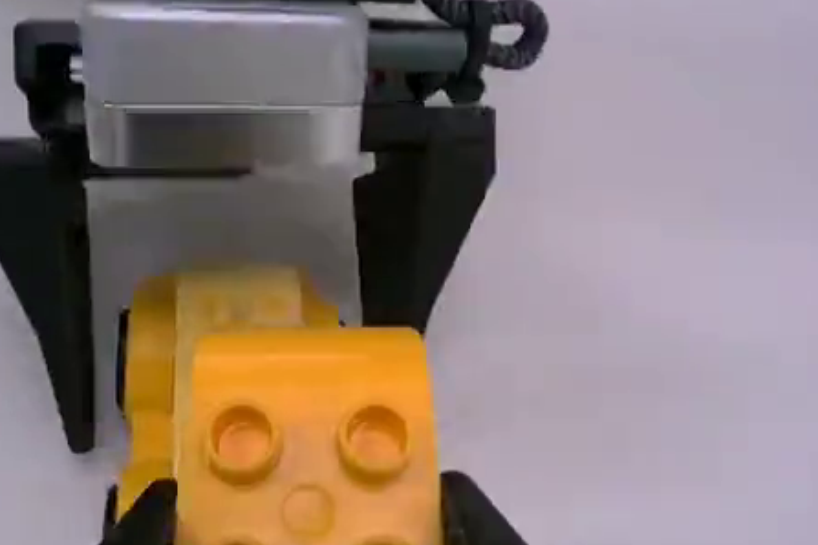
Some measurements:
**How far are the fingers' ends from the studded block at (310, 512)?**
0.7 cm

